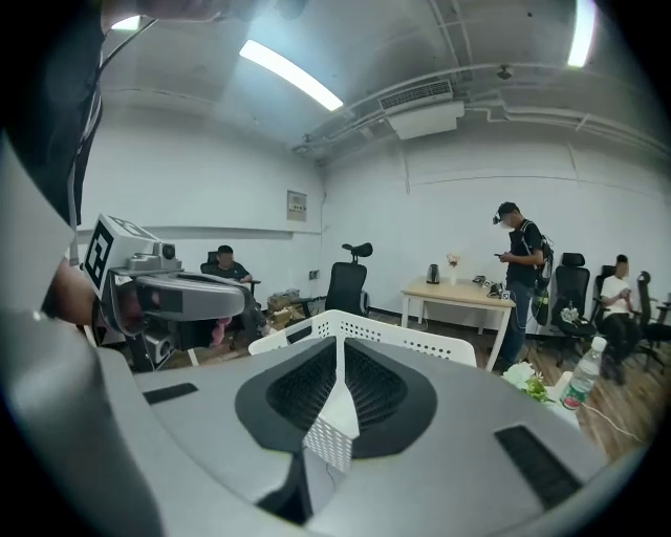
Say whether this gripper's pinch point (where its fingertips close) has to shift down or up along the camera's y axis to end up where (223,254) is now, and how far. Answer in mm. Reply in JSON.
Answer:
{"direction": "up", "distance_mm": 183}

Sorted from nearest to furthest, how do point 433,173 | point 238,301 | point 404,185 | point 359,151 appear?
1. point 238,301
2. point 433,173
3. point 404,185
4. point 359,151

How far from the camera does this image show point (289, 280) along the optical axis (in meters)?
2.998

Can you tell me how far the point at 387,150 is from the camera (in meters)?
2.334

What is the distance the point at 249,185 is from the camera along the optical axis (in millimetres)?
2144

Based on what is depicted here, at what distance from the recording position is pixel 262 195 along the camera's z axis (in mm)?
2354

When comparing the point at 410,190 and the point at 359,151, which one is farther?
the point at 359,151

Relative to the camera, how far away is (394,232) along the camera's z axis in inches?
97.21

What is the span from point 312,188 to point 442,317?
344.5cm

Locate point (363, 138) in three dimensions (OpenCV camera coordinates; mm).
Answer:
(470, -2346, 2488)

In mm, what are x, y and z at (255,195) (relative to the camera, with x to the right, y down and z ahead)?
(-1325, -1105, 2254)

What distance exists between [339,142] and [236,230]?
8.052 ft

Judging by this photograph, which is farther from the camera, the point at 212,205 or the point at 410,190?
the point at 410,190

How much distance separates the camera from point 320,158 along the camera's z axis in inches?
122.86

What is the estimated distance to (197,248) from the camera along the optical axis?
172.7 centimetres

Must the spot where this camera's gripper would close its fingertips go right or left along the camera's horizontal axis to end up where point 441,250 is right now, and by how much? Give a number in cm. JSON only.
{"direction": "right", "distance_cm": 149.8}

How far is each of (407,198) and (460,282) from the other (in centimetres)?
145.8

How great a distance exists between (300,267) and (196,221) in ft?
6.530

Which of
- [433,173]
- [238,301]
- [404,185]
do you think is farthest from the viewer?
[404,185]

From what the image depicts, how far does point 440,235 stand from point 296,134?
2868mm

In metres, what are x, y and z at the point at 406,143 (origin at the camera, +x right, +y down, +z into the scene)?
(1.121, -1.998, 2.114)

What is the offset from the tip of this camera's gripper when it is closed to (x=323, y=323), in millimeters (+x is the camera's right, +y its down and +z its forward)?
(-32, 106, 305)

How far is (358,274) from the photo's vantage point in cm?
134.3

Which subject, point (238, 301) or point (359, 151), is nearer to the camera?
point (238, 301)

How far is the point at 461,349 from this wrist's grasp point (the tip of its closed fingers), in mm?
307

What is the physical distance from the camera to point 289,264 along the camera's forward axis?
2971 mm

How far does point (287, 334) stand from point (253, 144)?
3041 mm
